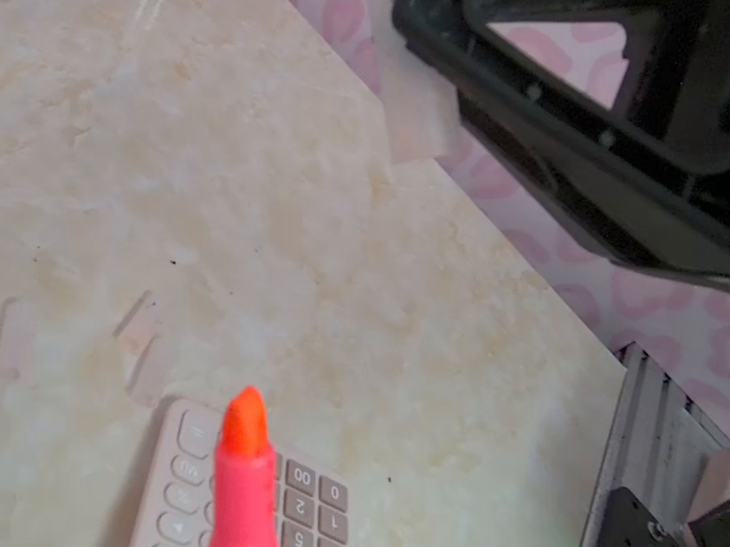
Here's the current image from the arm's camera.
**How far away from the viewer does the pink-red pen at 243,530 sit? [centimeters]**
I'd estimate 7.2 centimeters.

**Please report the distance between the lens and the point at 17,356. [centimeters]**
It's about 26.4 centimeters away.

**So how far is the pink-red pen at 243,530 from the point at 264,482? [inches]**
The distance is about 0.2 inches.

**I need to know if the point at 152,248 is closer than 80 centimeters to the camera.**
yes

